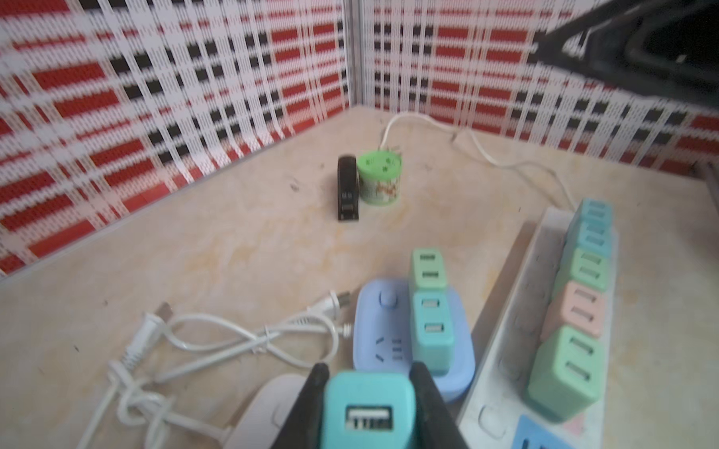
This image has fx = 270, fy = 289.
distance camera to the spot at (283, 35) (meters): 0.572
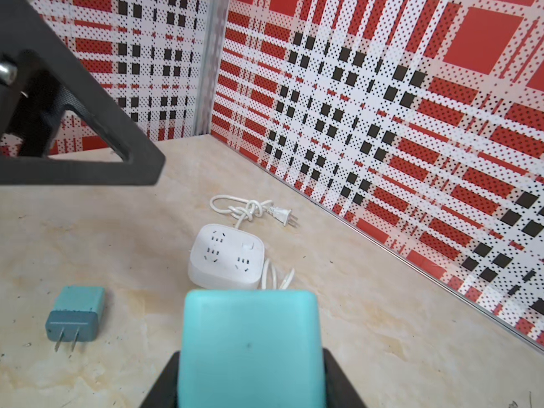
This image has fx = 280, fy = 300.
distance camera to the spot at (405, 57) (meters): 0.516
